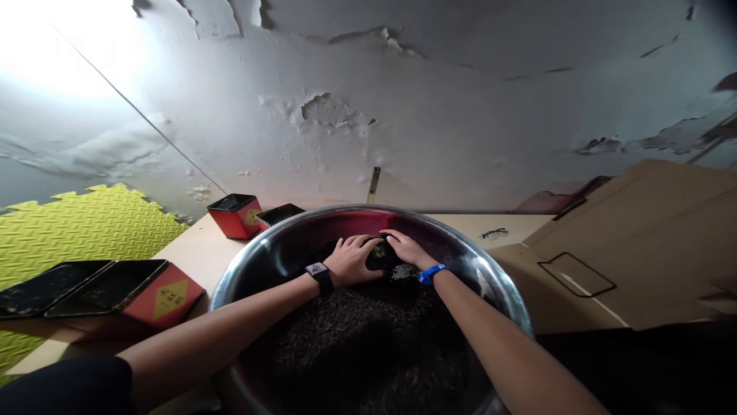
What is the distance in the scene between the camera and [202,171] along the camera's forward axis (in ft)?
2.336

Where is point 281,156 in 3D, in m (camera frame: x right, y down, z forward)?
(-0.305, -0.257, 0.696)

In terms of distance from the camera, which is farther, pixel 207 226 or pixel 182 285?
pixel 207 226

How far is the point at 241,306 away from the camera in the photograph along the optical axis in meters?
0.244

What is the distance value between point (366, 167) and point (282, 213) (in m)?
0.404

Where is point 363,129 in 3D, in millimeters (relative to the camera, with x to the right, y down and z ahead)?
(13, -368, 643)

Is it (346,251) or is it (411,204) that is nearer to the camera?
(346,251)

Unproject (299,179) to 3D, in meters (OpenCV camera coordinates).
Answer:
(-0.260, -0.159, 0.771)

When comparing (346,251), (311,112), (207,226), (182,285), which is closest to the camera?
(346,251)

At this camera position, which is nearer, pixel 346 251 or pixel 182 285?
pixel 346 251

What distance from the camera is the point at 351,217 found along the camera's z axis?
22.78 inches

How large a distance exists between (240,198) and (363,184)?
19.39 inches

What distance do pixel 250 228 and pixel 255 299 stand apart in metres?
0.489

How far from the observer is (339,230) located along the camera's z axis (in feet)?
1.917

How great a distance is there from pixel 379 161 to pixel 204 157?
66.7 cm

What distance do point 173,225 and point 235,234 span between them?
497mm

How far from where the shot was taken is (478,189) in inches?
37.04

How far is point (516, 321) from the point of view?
0.314 meters

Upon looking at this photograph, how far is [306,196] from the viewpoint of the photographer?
2.792 feet

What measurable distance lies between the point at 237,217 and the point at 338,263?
1.526 feet

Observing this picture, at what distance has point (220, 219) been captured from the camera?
0.601m

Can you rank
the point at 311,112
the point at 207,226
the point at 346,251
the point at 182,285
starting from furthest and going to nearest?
the point at 207,226
the point at 311,112
the point at 182,285
the point at 346,251

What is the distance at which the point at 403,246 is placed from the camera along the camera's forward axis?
0.380m
